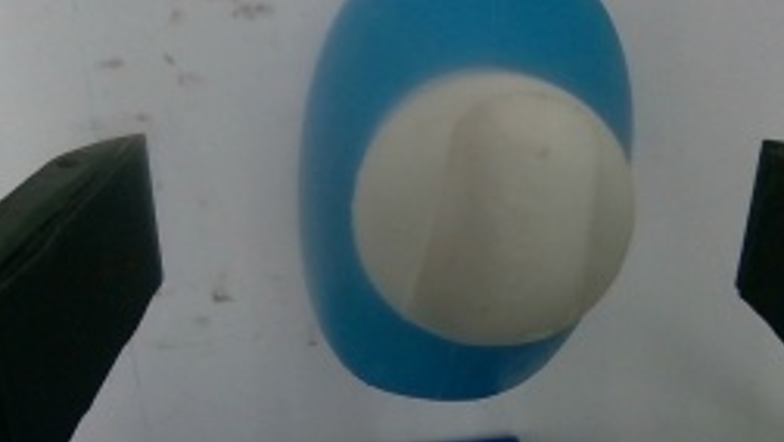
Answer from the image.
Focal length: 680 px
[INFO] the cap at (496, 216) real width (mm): 31
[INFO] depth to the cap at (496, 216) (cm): 6.9
